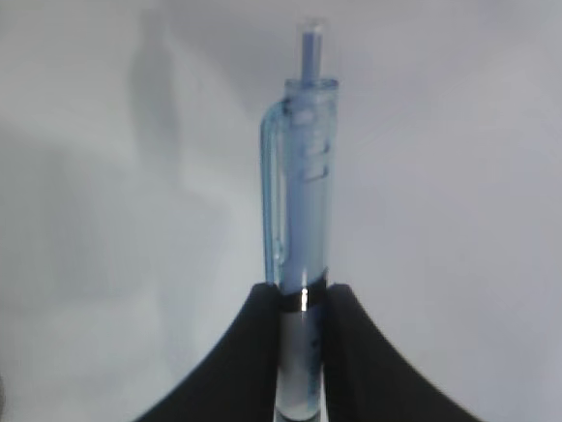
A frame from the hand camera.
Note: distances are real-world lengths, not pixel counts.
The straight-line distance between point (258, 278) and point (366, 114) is 0.08 meters.
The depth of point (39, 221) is 0.18 meters.
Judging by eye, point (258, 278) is 0.19 meters from the camera.
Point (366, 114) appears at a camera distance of 0.17 meters.
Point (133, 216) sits 0.18 meters from the camera.
